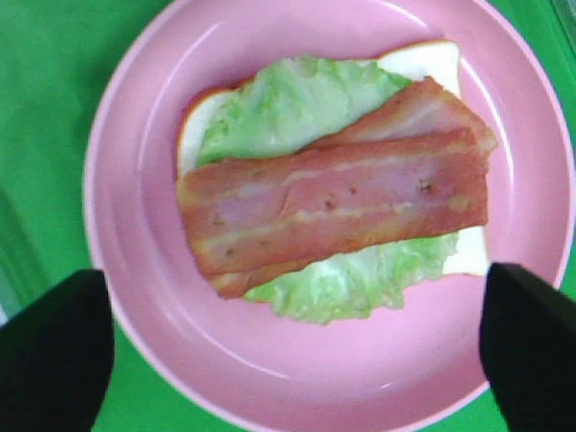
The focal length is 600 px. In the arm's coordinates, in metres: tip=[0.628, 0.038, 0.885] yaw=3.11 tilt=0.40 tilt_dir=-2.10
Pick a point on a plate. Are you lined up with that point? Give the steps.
Plate: at (348, 382)
Spot straight below the gripper: (227, 225)
Gap right in the image: about 0.058 m
Gap up in the image: about -0.073 m
Image right, in the arm's axes = (cos(yaw), sin(yaw)) = (cos(3.11), sin(3.11)) = (-1.000, 0.032)
Image up, in the arm's axes = (-sin(yaw), cos(yaw)) = (-0.032, -1.000)
Move = gap right * image right + gap up * image up = 0.058 * (-1.000, 0.032) + (-0.073) * (-0.032, -1.000) = (-0.056, 0.075) m
Target = tip + move = (0.628, 0.038) + (-0.056, 0.075) = (0.572, 0.113) m
Distance to move = sqrt((-0.056)^2 + 0.075^2) = 0.094 m
Lined up (within 0.02 m)? 0.094 >= 0.02, so no
